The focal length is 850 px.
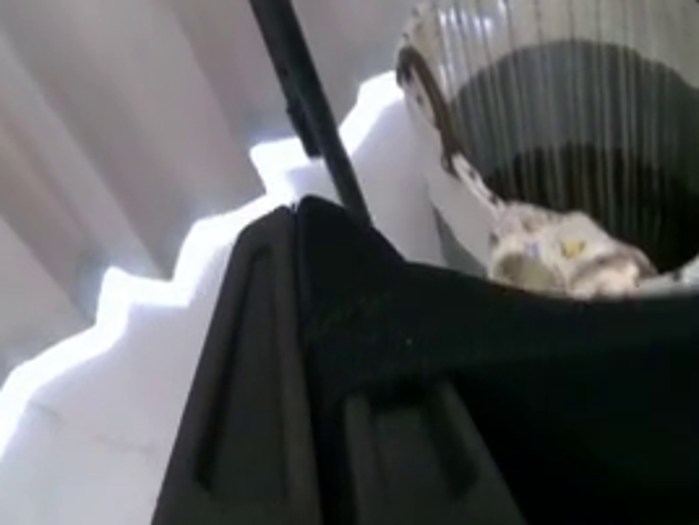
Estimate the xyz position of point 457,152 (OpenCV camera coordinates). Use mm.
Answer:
(95, -100, 797)

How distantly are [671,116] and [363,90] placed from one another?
683 mm

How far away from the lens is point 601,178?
4.014 feet

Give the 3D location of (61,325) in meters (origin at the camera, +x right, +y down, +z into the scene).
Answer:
(-0.498, 0.108, 1.416)

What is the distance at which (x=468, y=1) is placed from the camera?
3.383 ft

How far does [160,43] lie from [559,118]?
59.4 centimetres

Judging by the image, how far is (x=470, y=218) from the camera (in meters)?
0.811

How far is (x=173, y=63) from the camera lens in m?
1.318

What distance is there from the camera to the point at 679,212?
1.166m

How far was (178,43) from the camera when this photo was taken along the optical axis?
1306mm

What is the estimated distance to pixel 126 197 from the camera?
1.356 m

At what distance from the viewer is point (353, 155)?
153.3 centimetres

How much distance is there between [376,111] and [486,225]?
86.0cm

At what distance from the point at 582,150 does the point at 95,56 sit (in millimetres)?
707

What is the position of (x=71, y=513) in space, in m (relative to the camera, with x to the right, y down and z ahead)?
(-0.402, 0.362, 1.186)

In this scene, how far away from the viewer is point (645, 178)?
1.186 metres
